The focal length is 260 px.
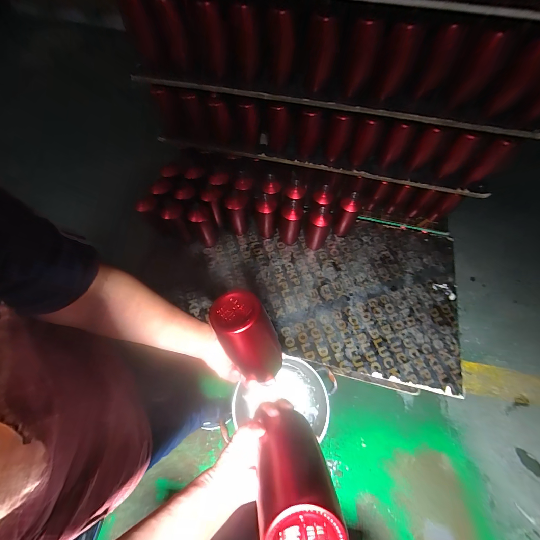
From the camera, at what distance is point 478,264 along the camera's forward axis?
52.67 inches

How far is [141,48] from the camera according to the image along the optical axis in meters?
0.783

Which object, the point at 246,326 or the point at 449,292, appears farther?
the point at 449,292

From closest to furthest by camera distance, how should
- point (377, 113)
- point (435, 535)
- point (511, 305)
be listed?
point (377, 113) → point (435, 535) → point (511, 305)

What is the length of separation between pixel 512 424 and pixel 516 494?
0.234 m

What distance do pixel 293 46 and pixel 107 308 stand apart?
2.585 feet

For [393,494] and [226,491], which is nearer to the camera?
[226,491]

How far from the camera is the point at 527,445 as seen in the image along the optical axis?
1.012 meters

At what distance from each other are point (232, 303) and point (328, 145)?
29.89 inches

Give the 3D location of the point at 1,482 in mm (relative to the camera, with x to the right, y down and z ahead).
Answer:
(-157, 124, 152)

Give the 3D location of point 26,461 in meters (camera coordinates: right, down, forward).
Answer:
(-0.160, 0.126, 0.171)

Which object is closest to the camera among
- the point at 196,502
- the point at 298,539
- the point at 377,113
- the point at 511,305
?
the point at 298,539

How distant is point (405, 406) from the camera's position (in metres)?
1.062

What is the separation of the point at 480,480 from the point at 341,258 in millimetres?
965

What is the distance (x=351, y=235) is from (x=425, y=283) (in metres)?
0.322

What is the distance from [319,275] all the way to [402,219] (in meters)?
0.470

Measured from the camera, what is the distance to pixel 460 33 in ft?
1.925

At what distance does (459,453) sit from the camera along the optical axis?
1.004 m

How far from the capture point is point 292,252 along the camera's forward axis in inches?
40.37

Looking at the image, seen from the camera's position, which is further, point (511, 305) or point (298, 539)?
point (511, 305)

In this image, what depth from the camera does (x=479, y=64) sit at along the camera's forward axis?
2.099ft

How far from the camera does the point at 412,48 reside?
639 millimetres

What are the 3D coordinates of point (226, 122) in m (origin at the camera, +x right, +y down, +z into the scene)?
(-0.142, -0.484, 0.852)
